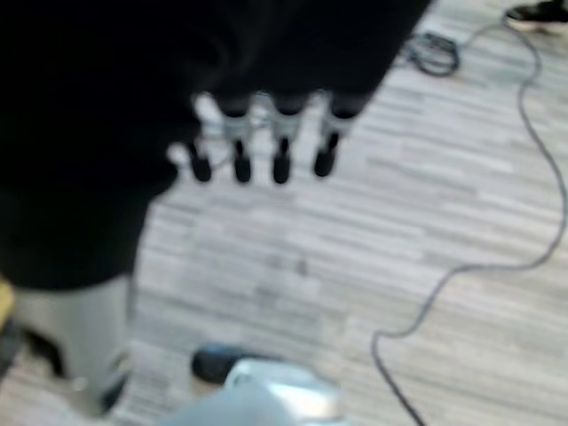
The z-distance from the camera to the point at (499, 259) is 69 cm.
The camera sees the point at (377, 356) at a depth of 58 cm.
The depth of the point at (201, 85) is 7 cm.
